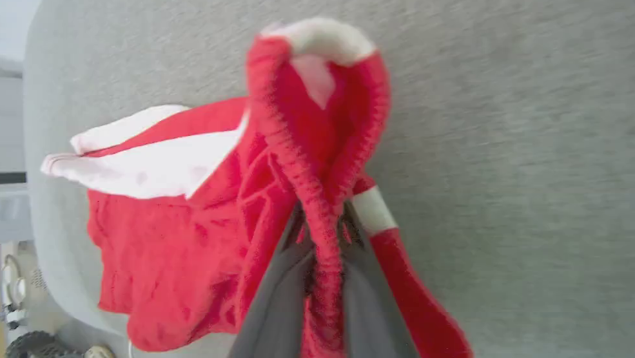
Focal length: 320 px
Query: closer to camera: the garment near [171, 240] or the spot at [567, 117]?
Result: The spot at [567, 117]
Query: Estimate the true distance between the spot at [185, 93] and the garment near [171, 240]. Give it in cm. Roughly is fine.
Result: 10 centimetres
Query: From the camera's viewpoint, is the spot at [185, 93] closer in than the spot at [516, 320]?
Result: No
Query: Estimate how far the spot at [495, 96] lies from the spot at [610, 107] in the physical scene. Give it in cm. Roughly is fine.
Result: 3 centimetres
